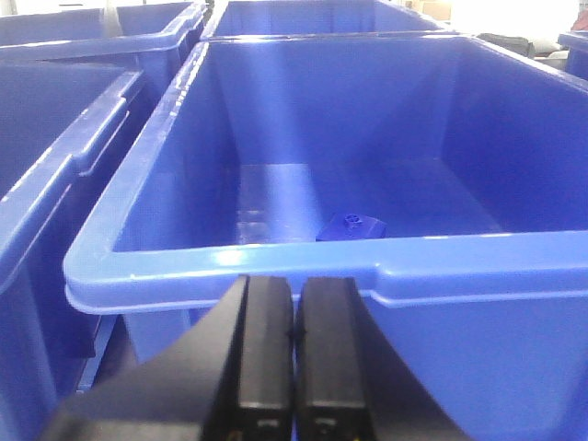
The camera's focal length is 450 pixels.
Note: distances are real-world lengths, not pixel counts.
The point at (x=102, y=62) and the point at (x=370, y=59): distance?
31.9 centimetres
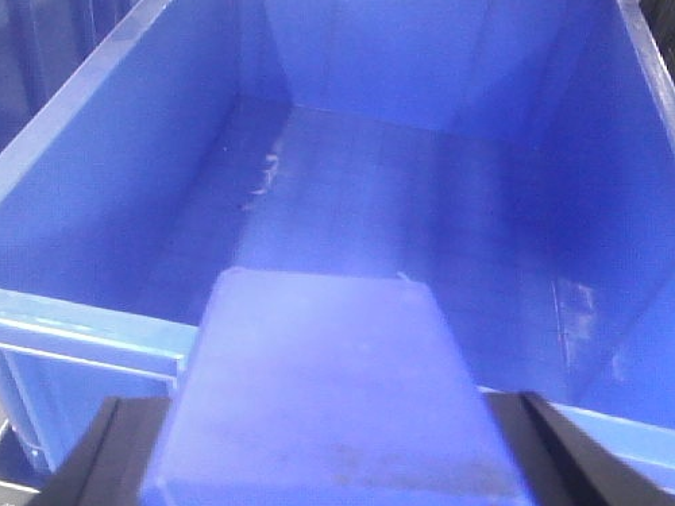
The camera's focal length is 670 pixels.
The point at (x=539, y=153) and the point at (x=427, y=467): distance?
63.0 centimetres
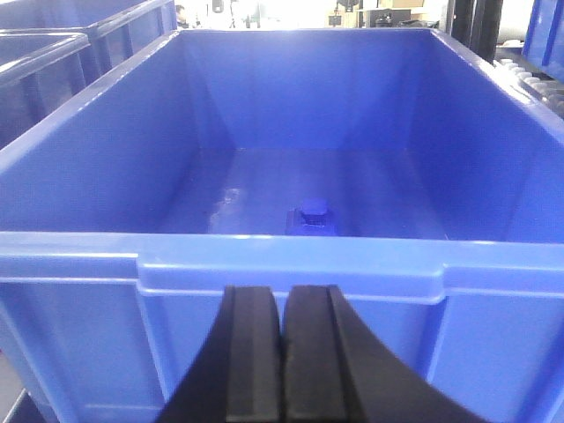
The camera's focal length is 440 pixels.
The point at (x=120, y=199) and the point at (x=344, y=233): distance?
22.4 centimetres
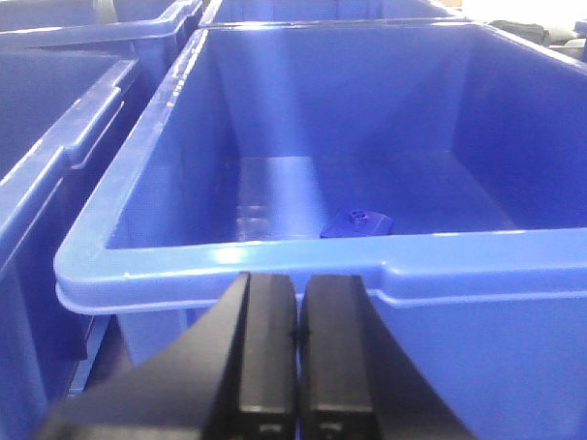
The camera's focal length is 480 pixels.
The point at (x=195, y=166) and the point at (x=273, y=44): distance?
25.5 centimetres
